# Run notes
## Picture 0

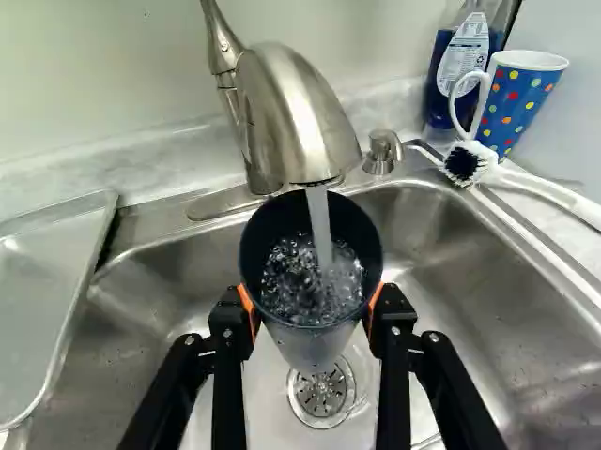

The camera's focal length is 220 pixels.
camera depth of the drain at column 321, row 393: 367 mm.
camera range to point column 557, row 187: 294 mm.
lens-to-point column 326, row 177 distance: 105 mm.
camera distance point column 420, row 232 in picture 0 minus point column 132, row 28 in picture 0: 139 mm.
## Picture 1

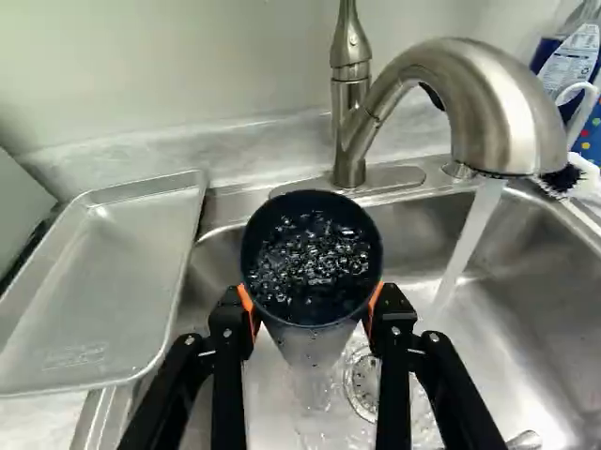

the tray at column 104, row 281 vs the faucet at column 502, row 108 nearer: The faucet.
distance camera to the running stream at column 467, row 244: 159 mm.
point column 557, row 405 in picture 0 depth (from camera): 242 mm.
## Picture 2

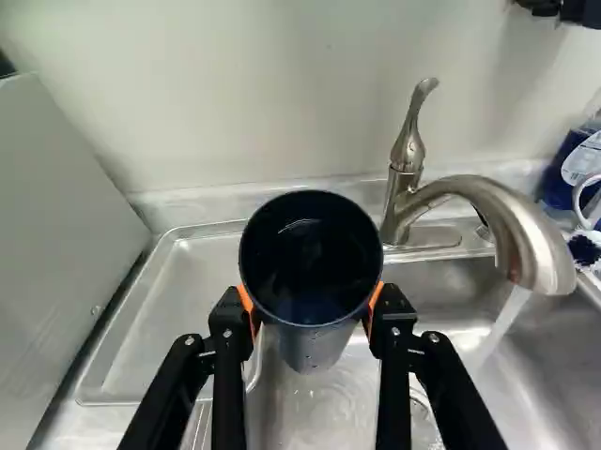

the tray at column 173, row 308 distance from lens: 372 mm.
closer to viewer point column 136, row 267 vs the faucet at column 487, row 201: The faucet at column 487, row 201.
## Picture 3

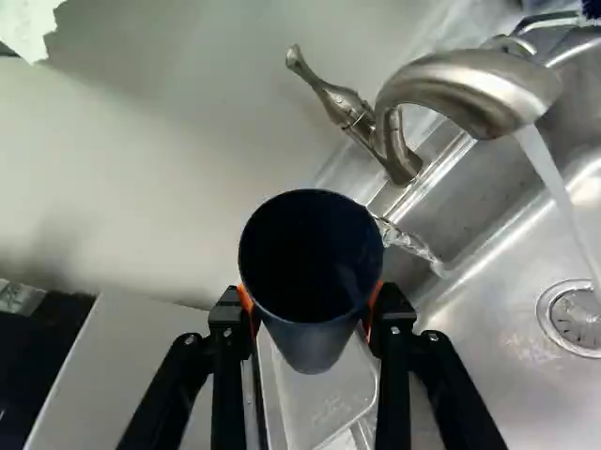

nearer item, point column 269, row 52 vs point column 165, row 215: Point column 269, row 52.
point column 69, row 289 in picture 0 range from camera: 265 mm.
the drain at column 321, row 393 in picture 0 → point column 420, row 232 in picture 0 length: 323 mm.
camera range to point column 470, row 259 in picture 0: 338 mm.
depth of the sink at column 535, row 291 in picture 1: 348 mm.
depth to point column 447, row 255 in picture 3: 441 mm.
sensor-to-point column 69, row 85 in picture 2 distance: 335 mm.
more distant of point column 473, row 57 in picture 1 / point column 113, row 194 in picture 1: Point column 113, row 194 in picture 1.
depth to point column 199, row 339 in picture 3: 124 mm.
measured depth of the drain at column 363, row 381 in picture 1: 375 mm.
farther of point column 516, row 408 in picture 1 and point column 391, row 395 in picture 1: Point column 516, row 408 in picture 1.
